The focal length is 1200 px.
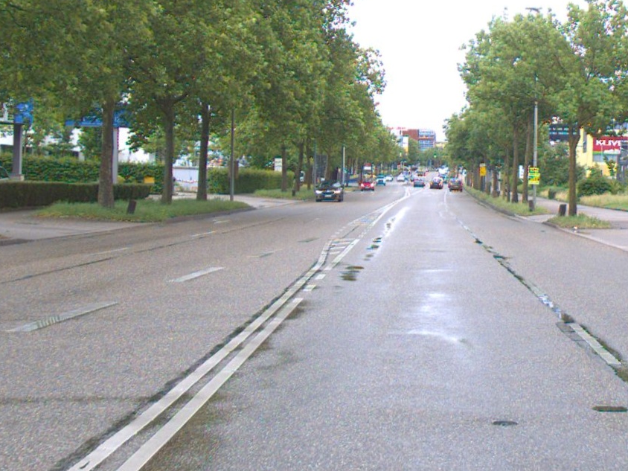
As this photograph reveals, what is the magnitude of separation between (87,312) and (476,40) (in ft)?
206

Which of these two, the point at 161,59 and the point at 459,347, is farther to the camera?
the point at 161,59

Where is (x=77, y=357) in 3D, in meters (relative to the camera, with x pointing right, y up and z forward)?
(-2.02, -1.00, 10.80)

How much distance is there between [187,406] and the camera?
8328mm

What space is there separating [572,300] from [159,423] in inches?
344

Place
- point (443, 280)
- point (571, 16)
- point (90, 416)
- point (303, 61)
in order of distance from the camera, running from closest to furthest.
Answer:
1. point (90, 416)
2. point (443, 280)
3. point (571, 16)
4. point (303, 61)

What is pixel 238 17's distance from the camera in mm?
42769

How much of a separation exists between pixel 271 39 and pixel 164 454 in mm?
43053

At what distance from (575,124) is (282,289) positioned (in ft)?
98.9

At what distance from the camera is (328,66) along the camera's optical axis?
54.5 metres

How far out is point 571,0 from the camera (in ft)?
149

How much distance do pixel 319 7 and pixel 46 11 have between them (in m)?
28.5

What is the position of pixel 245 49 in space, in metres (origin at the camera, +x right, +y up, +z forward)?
(-2.32, 6.11, 41.83)

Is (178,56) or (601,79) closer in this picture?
(601,79)

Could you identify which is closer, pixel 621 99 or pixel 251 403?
pixel 251 403

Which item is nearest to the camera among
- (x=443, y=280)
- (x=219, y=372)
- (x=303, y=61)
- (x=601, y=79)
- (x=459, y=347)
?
(x=219, y=372)

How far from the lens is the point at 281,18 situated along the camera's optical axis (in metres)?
51.4

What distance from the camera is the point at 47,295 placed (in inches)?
649

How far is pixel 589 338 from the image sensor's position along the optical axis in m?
11.7

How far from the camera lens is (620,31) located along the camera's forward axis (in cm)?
4292

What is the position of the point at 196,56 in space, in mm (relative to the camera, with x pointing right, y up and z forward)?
(-3994, 5850, 41679)

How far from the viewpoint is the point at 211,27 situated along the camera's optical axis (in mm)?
41132

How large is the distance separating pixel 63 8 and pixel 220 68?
1308 centimetres
